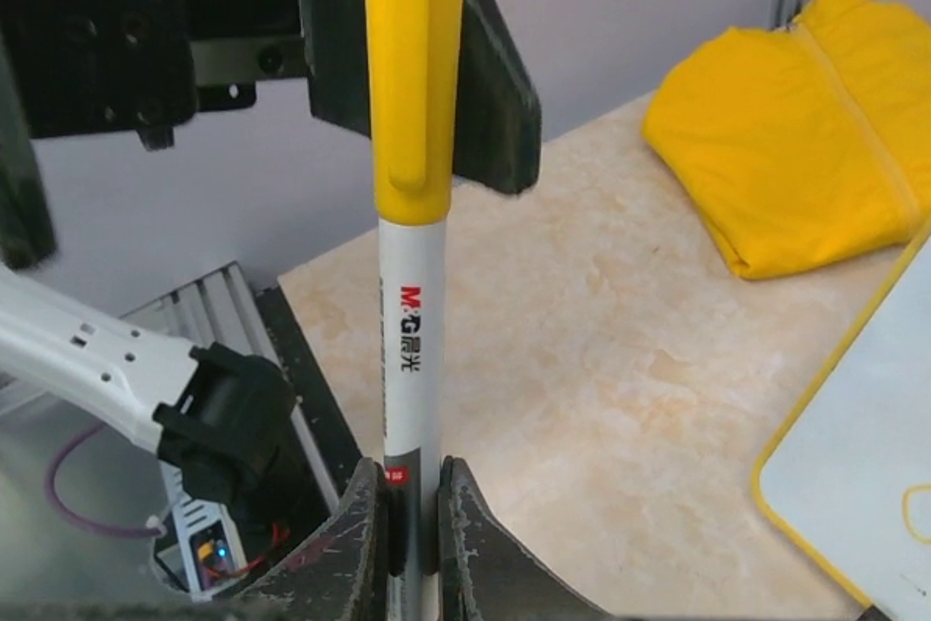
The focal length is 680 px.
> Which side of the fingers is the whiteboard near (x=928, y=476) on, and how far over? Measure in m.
right by 0.259 metres
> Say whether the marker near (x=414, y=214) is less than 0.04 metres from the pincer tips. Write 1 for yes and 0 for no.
0
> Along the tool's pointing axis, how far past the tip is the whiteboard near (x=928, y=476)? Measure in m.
approximately 0.105 metres
